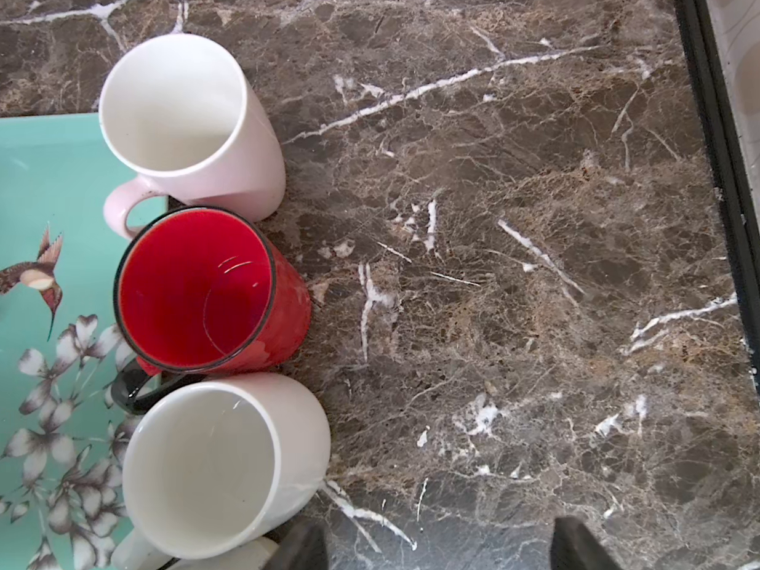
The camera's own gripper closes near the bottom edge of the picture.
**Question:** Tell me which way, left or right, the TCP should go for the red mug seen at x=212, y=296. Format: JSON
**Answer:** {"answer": "left"}

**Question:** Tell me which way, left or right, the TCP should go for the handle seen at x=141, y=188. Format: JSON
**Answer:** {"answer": "left"}

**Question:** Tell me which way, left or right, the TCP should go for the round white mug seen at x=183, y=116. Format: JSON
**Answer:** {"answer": "left"}

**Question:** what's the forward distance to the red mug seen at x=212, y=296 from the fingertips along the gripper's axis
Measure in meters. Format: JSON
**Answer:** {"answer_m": 0.201}

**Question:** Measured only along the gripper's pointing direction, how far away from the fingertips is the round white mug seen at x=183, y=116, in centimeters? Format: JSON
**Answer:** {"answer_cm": 22.1}

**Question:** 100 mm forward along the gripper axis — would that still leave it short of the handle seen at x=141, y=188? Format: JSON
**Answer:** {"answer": true}

